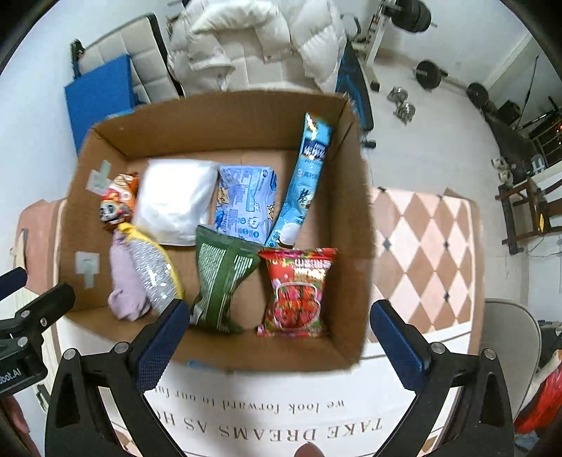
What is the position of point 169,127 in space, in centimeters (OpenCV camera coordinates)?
(-13.4, -13.6, 21.6)

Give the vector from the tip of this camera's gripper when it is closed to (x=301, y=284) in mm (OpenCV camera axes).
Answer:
(20, 6, 72)

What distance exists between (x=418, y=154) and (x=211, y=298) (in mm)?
1384

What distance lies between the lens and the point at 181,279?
248 millimetres

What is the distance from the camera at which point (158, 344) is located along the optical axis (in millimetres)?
73

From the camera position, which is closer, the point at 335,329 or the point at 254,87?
the point at 335,329

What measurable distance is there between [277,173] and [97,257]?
0.912ft

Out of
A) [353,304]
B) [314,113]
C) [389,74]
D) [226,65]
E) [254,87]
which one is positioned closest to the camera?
[353,304]

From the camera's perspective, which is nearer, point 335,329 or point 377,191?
point 335,329

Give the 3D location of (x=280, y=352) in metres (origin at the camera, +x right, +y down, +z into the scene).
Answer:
(0.001, 0.103, 0.179)

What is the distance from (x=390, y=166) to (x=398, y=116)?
17.21 inches

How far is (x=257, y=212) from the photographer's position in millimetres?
223

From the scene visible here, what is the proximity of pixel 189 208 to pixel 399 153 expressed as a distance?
1240 millimetres

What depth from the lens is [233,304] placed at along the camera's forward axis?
24.2cm

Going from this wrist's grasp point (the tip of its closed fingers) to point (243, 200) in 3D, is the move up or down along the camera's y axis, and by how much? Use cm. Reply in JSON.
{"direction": "up", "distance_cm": 7.7}

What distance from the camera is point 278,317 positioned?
20.6 centimetres

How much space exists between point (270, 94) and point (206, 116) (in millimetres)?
78

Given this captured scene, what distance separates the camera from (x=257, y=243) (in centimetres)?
22.4

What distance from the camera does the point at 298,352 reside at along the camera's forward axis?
178 mm

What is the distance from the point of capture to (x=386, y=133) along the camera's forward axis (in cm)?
106.6

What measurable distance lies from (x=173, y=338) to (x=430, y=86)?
81.55 inches

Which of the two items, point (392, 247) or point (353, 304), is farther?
point (392, 247)

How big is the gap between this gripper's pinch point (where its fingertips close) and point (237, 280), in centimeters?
8.4

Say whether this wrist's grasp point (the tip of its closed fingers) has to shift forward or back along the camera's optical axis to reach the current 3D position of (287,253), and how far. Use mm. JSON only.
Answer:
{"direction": "forward", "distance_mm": 78}

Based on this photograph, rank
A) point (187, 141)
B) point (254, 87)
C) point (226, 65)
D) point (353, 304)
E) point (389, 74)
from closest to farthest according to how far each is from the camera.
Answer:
point (353, 304)
point (187, 141)
point (226, 65)
point (254, 87)
point (389, 74)

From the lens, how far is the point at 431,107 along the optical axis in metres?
1.14

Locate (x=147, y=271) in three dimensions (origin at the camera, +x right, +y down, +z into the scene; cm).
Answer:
(-14.8, 3.6, 21.0)
